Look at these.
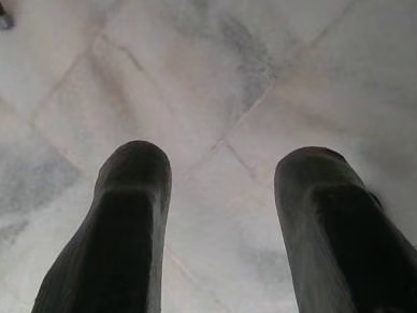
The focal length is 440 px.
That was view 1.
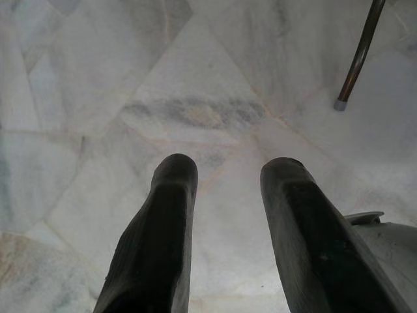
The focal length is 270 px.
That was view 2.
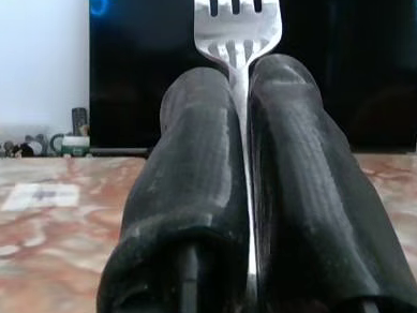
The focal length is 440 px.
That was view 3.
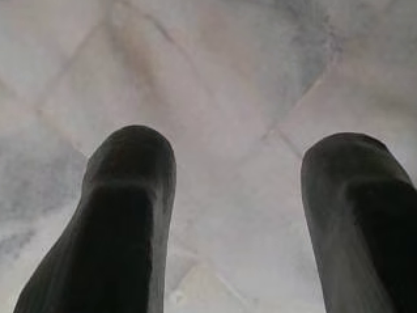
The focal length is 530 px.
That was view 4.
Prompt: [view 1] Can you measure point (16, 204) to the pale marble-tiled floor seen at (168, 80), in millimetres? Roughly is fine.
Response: 311 mm

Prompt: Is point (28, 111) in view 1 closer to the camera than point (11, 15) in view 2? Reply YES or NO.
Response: YES

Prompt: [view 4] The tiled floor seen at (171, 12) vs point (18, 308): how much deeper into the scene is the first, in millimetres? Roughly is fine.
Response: 564 mm

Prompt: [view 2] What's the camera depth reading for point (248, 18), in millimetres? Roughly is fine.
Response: 612 mm

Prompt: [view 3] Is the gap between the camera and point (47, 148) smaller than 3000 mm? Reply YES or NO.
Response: YES

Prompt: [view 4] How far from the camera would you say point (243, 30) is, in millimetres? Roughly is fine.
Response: 621 mm

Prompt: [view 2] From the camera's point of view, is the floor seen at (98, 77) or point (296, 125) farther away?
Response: the floor seen at (98, 77)

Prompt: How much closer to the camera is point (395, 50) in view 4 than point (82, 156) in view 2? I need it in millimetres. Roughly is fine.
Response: 98 mm

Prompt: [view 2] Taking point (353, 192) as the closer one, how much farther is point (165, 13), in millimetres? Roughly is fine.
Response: 93 mm

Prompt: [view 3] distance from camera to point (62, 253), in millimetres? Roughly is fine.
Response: 453 mm

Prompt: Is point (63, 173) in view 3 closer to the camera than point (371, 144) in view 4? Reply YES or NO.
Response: NO

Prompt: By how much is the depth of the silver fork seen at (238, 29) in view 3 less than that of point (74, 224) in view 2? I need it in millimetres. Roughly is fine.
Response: 566 mm

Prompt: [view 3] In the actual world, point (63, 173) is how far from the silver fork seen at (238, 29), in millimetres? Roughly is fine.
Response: 636 mm

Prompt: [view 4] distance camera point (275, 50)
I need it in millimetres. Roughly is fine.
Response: 614 mm

